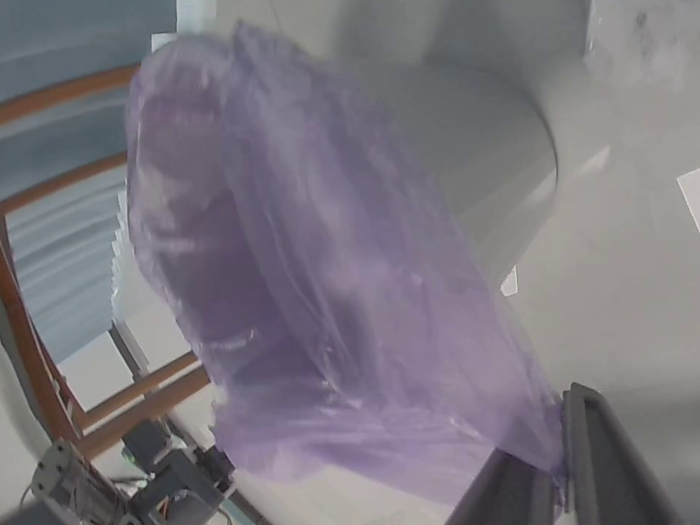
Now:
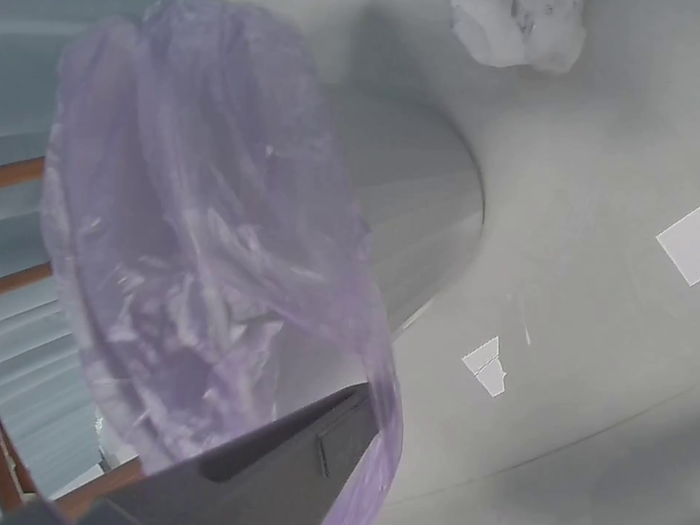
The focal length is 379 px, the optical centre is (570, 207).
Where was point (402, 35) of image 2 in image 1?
[502, 9]
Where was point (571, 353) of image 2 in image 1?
[615, 330]
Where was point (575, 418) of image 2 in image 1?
[604, 380]
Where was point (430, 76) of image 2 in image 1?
[528, 59]
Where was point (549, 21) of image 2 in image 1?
[670, 49]
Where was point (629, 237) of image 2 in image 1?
[692, 249]
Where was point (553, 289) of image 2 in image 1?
[612, 277]
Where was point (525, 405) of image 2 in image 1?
[564, 362]
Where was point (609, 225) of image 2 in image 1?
[677, 236]
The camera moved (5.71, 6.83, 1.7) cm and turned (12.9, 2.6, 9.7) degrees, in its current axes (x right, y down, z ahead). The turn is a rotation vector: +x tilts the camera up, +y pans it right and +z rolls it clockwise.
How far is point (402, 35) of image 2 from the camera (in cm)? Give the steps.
Match in image 1: (502, 9)
Lens distortion: too large to triangulate
Depth ≈ 30.5 cm
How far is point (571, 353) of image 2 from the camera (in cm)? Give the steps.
Match in image 1: (615, 330)
Lens distortion: small
Without the rotation = (615, 330) rotated by (-12.9, -2.6, -9.7) degrees = (631, 423)
Shift in y = 423 − 353 = 70 px
Pixels from centre = 423 − 207 = 216 px
Depth = (focal length × move down − pixels from centre × move ahead) ÷ shift = (379 × 6.83 − 216 × 1.7) ÷ 70 = (2588.57 − 367.2) ÷ 70 = 2221.37 ÷ 70 = 31.7 cm
